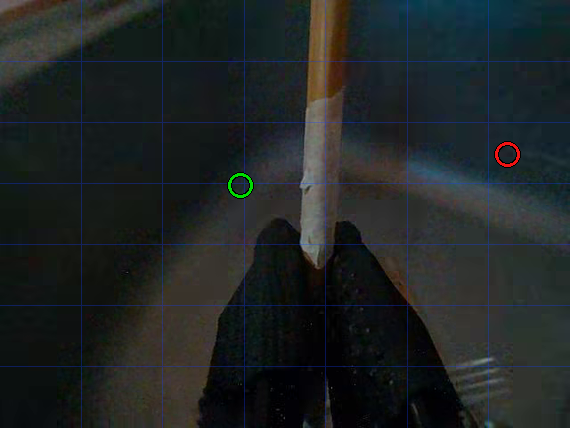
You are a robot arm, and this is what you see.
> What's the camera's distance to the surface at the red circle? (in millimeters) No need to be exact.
279 millimeters
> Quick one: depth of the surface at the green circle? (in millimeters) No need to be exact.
291 millimeters
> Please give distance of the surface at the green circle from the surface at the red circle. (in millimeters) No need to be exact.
215 millimeters
